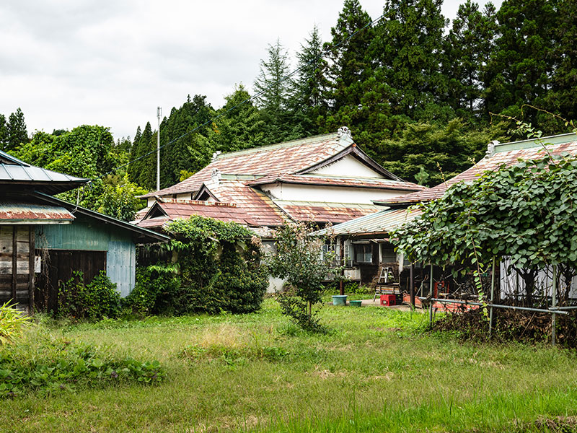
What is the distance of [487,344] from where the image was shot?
11344mm

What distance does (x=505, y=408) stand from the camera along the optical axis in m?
6.50

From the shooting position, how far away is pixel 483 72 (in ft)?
143

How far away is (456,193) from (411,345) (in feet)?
10.3

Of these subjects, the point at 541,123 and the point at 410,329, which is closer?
the point at 410,329

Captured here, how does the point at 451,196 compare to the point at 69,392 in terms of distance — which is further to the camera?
the point at 451,196

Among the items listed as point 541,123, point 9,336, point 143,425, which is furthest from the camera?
point 541,123

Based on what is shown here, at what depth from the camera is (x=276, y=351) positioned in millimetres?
10570

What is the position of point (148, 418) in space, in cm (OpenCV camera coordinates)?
(-153, 222, 675)

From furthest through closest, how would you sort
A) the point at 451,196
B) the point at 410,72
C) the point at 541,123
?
the point at 410,72, the point at 541,123, the point at 451,196

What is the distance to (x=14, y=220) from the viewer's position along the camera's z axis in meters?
13.8

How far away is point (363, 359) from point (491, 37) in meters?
40.2

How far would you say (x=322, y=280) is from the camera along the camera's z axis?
13.7 m

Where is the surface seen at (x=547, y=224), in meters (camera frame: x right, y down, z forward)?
(4.60, 0.13, 10.91)

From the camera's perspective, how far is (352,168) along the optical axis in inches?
1299

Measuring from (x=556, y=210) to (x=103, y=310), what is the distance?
38.6 feet

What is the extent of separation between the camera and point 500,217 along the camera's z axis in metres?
11.7

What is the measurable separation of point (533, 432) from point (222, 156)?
3566cm

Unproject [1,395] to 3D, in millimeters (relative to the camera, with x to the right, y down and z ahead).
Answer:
(-3574, 2225, 7652)

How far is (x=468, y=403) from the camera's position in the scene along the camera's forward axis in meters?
6.74

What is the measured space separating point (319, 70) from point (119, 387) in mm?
43883

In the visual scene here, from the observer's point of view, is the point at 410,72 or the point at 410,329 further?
the point at 410,72

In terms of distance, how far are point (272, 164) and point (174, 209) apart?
13.0 m
